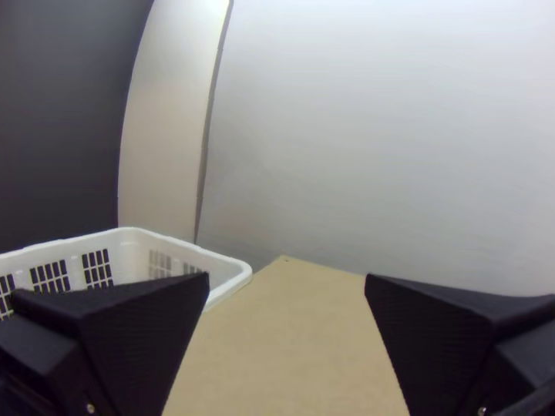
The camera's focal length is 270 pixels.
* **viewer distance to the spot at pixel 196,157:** 86.7cm
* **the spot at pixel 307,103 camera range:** 68.2cm
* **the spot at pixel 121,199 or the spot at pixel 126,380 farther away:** the spot at pixel 121,199
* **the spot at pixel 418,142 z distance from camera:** 57.4cm
